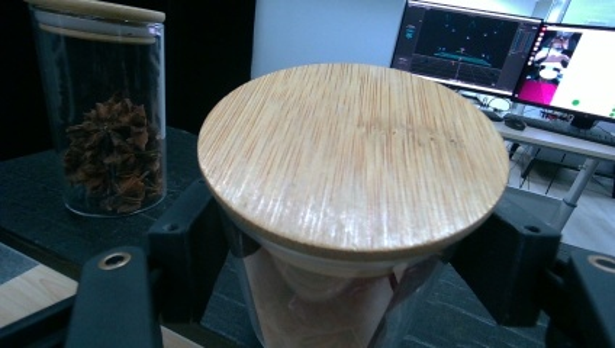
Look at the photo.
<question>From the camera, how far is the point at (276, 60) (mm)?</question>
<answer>1533 mm</answer>
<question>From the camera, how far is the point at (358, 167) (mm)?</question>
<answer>66 mm</answer>
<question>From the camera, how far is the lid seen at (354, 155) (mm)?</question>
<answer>69 mm</answer>
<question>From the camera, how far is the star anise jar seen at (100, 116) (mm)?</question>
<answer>163 mm</answer>
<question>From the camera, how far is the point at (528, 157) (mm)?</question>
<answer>3107 mm</answer>
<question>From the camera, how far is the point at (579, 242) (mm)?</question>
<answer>1967 mm</answer>
